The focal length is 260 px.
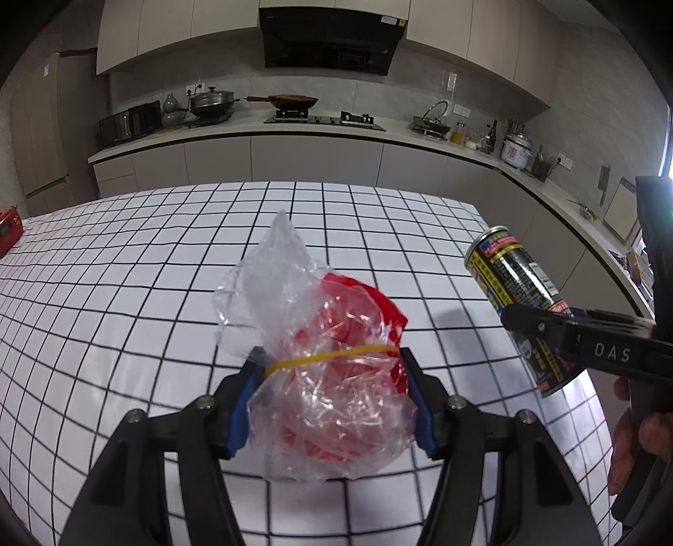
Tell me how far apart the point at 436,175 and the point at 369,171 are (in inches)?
17.26

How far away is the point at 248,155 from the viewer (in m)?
1.299

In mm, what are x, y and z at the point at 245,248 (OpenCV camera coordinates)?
(-92, -42, 273)

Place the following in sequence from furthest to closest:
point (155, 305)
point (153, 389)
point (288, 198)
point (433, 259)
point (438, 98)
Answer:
point (438, 98) > point (288, 198) > point (433, 259) > point (155, 305) > point (153, 389)

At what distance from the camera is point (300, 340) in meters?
0.093

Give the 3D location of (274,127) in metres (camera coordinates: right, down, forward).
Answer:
(-0.296, -0.886, 1.206)

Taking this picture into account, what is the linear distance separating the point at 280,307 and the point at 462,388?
0.162 metres

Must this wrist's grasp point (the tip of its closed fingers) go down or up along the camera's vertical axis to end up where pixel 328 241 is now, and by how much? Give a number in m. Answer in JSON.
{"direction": "up", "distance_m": 0.088}

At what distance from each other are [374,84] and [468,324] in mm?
1928

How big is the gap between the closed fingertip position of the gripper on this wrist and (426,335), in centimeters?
11.6

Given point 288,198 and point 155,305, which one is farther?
point 288,198

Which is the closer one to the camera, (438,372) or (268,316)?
(268,316)

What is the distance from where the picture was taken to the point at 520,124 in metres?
1.341

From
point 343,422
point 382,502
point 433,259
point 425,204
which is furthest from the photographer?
point 425,204

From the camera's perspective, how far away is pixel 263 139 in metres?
1.238

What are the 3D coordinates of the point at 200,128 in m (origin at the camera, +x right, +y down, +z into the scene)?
(-0.781, -0.970, 1.215)

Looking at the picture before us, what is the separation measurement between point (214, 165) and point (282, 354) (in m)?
1.587

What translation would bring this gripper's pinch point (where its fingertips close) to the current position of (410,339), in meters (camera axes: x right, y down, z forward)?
(0.069, 0.009, 0.074)

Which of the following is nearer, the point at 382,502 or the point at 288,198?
the point at 382,502

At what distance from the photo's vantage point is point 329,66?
1284 millimetres

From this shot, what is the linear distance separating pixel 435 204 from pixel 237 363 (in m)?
0.410

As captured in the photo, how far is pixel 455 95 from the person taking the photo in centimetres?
141.4

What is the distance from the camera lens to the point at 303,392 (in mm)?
82

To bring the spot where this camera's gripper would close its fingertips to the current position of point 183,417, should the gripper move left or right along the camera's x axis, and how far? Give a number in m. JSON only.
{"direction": "left", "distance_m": 0.046}

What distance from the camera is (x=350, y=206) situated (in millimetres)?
367

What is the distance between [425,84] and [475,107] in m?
0.474

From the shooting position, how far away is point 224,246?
27.4 cm
